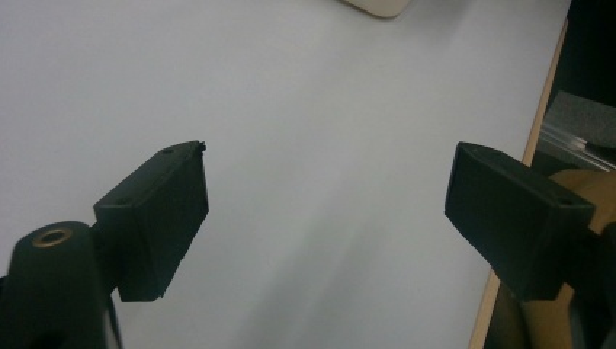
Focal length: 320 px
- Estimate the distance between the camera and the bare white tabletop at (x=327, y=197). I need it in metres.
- 0.22 m
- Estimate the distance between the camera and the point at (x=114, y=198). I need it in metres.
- 0.07 m
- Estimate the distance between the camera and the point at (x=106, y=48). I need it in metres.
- 0.27 m
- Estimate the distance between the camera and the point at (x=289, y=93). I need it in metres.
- 0.27 m
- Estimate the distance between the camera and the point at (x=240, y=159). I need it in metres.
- 0.23 m
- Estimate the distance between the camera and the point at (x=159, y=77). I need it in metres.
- 0.26 m
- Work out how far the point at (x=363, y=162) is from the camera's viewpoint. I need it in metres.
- 0.24 m
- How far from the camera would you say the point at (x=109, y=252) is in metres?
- 0.07 m
